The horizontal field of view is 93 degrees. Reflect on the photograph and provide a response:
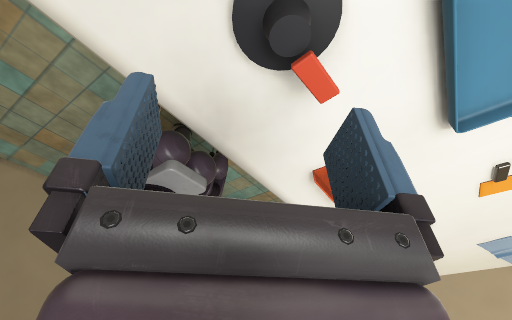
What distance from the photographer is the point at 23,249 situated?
158.5 centimetres

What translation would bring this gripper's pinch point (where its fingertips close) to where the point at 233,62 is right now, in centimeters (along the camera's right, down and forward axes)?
(-2.0, -7.4, 10.9)

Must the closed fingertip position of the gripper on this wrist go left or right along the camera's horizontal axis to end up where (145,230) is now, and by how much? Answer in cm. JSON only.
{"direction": "left", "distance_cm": 2.5}

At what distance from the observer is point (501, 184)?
0.437 metres

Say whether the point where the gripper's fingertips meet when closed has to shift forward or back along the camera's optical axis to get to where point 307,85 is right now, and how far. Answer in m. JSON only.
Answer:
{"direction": "forward", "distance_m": 0.079}

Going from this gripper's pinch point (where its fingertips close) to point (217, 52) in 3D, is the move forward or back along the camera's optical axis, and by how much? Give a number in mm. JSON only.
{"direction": "forward", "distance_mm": 100}

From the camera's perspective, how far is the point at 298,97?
0.274 meters

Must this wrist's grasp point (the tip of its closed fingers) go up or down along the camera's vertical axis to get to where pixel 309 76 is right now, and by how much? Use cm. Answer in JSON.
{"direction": "up", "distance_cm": 4.8}

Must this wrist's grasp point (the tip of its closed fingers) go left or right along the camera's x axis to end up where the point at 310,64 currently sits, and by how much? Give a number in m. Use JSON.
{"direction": "right", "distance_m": 0.045}

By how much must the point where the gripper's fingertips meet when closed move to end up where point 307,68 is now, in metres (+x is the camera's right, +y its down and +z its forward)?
(0.043, -0.052, 0.066)

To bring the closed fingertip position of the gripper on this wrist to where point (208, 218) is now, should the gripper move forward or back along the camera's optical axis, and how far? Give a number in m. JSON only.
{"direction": "back", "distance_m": 0.066}

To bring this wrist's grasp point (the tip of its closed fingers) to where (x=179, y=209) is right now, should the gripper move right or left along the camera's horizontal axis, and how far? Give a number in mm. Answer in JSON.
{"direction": "left", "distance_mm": 18}

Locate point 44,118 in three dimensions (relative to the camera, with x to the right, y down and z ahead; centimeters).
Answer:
(-120.5, -23.6, 139.5)

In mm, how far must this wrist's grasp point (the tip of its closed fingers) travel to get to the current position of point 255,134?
191

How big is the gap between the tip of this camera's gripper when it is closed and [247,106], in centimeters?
15.8

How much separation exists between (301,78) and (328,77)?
0.074ft

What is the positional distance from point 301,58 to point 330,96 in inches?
1.83

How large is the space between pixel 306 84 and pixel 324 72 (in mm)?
17

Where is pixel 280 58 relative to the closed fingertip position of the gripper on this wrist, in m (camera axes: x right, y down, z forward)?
(0.025, -0.073, 0.097)

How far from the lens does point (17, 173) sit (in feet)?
5.577
